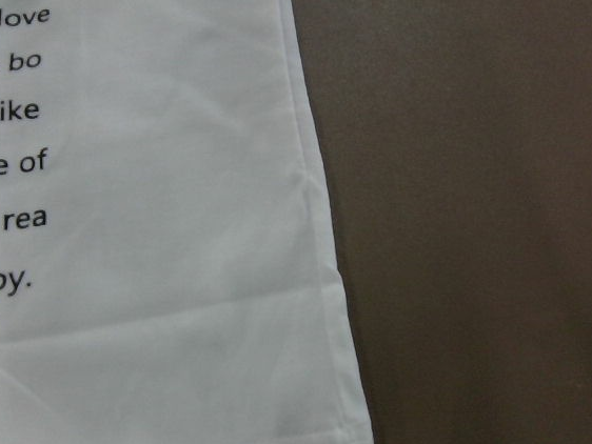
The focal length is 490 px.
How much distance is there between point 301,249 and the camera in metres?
0.174

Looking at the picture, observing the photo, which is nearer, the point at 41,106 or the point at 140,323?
the point at 140,323

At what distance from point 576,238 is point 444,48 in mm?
88

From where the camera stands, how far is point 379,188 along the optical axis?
0.594 feet

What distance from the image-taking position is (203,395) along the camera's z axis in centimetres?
16.3

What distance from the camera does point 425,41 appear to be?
19.6cm

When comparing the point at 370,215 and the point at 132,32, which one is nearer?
the point at 370,215

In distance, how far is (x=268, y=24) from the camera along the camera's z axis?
19.8 centimetres

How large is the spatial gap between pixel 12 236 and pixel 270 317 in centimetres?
10.0

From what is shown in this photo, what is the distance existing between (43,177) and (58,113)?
0.027 meters

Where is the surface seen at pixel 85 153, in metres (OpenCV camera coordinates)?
(-0.081, -0.027, 0.186)

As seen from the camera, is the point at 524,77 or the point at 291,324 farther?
the point at 524,77

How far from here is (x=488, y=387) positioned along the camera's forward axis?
6.40 inches

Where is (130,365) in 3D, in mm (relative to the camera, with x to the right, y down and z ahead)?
(-57, 49, 166)

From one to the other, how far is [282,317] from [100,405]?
0.068 m

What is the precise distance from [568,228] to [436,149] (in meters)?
0.054

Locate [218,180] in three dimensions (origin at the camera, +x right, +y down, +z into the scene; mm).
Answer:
(-29, -16, 182)

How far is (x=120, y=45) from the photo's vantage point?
0.648 feet

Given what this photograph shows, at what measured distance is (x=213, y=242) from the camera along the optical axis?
0.577 feet

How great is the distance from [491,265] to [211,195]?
104 millimetres

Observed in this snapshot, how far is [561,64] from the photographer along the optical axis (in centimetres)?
19.2
